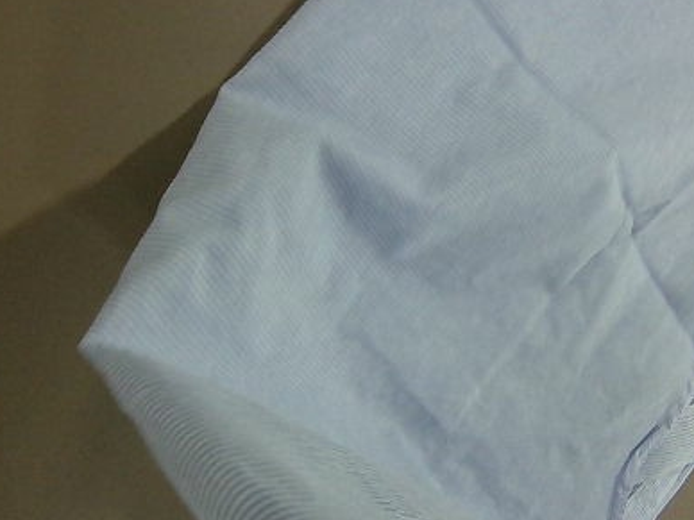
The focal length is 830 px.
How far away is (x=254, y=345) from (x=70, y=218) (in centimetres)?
8.7

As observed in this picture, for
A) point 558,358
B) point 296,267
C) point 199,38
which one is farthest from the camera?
point 558,358

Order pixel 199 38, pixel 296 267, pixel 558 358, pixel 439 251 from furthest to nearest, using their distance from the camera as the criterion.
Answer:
pixel 558 358, pixel 439 251, pixel 296 267, pixel 199 38

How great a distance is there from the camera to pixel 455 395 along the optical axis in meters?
0.406

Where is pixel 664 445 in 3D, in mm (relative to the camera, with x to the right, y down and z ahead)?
(190, 111, 490)

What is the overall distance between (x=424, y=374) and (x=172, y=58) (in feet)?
0.601

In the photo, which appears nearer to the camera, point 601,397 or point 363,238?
point 363,238

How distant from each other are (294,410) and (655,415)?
0.237 meters

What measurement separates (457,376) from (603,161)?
0.136 m

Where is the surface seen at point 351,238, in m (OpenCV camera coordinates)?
(0.002, -0.009, 0.359)

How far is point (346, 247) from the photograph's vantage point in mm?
359

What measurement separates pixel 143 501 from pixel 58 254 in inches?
4.37

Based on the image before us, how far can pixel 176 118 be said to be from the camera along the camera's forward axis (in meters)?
0.322

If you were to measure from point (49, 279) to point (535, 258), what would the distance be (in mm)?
231

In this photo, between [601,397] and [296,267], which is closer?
[296,267]

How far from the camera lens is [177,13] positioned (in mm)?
315

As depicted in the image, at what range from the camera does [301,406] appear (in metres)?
0.359

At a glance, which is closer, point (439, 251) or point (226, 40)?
point (226, 40)

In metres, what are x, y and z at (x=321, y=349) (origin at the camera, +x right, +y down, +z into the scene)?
(-0.011, 0.039, 0.362)

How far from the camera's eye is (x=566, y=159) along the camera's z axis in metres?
0.415

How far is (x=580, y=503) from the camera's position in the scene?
1.515 ft

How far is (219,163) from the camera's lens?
327 millimetres

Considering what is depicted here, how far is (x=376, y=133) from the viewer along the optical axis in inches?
14.12
